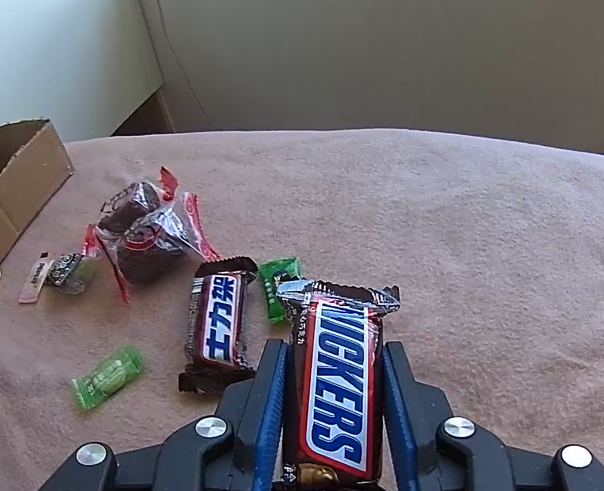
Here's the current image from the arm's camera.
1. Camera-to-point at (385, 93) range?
68.1 cm or so.
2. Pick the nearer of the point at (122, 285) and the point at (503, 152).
Going with the point at (122, 285).
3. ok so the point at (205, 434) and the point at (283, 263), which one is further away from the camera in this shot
That would be the point at (283, 263).
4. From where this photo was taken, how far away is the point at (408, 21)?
About 57.4 cm.
